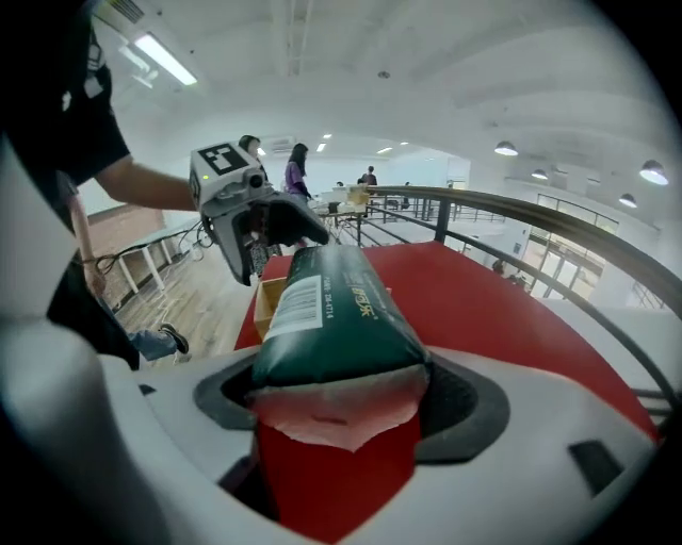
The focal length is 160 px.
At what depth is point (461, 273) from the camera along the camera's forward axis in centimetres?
48.3

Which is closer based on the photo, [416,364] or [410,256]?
[416,364]

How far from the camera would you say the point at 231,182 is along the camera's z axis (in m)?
0.157

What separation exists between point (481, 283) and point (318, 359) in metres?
0.575

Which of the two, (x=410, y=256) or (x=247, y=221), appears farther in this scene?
(x=410, y=256)

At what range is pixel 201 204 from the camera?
143mm

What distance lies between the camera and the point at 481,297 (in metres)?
0.362

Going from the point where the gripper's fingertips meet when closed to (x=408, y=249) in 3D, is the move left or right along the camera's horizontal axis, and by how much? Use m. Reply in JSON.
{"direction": "right", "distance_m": 0.298}

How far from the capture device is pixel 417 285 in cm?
43.1

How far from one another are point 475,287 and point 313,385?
538 millimetres

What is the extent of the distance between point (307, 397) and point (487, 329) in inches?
15.53

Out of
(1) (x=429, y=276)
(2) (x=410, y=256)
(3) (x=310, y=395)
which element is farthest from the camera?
(2) (x=410, y=256)

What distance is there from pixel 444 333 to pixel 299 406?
0.314m

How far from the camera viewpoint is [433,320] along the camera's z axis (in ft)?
1.013

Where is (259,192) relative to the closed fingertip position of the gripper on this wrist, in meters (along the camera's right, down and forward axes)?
(-0.102, -0.152, 0.080)

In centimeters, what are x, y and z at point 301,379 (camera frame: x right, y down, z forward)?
(-2.1, 5.9, 7.2)

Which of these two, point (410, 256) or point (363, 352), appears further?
point (410, 256)

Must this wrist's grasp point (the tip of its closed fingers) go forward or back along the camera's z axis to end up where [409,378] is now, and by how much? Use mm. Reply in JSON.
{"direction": "back", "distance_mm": 32}

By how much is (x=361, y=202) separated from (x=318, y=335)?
173.2 cm

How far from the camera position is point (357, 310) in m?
0.101

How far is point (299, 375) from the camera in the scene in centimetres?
7.3

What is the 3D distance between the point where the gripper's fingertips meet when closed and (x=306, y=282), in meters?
0.049

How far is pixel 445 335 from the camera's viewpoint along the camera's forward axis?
0.270 m

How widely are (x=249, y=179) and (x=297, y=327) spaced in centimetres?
18.3

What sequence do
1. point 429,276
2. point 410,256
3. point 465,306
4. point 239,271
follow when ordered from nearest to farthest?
1. point 239,271
2. point 465,306
3. point 429,276
4. point 410,256

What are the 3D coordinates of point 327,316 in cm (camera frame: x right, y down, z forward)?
(-0.9, 3.2, 9.9)

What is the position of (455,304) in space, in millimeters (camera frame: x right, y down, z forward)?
(283, 95, 347)
